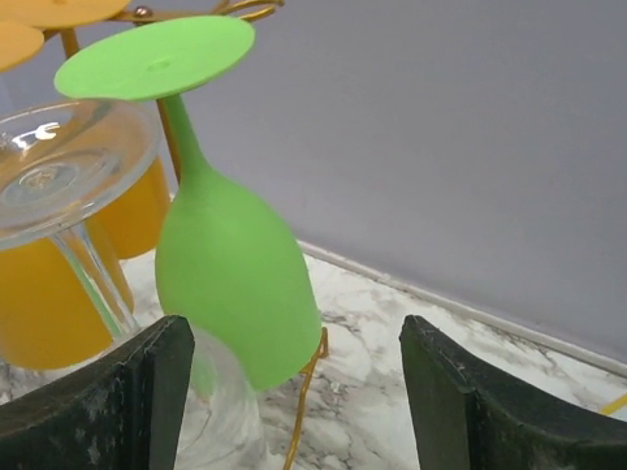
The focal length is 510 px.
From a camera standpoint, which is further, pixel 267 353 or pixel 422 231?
pixel 422 231

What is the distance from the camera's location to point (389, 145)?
494 mm

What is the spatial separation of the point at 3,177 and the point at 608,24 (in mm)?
376

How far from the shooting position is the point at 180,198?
24.4cm

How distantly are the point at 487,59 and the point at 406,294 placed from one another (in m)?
0.262

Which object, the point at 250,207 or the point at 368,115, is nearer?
the point at 250,207

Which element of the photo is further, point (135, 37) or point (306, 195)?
point (306, 195)

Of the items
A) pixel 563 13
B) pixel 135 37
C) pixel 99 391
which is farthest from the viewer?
pixel 563 13

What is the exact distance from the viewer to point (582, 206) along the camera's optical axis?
1.421 ft

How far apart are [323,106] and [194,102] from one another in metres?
0.175

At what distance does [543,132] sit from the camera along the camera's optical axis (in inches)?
16.29

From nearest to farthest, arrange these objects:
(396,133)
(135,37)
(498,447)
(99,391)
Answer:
(498,447), (99,391), (135,37), (396,133)

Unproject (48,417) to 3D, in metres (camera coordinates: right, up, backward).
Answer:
(-0.040, -0.028, -0.075)

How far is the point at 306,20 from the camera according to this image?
0.461 meters

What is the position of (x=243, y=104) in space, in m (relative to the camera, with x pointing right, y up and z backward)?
(-0.075, 0.140, -0.558)

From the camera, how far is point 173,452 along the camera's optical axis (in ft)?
0.415

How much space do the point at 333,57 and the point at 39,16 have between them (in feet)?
0.888

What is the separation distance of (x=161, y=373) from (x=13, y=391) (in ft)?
1.466

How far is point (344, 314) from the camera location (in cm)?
54.3

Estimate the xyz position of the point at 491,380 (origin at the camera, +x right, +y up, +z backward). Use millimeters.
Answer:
(32, -27, -91)

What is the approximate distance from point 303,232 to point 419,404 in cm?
51.3

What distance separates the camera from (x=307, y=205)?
59.9 cm

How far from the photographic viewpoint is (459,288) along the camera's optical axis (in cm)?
55.3
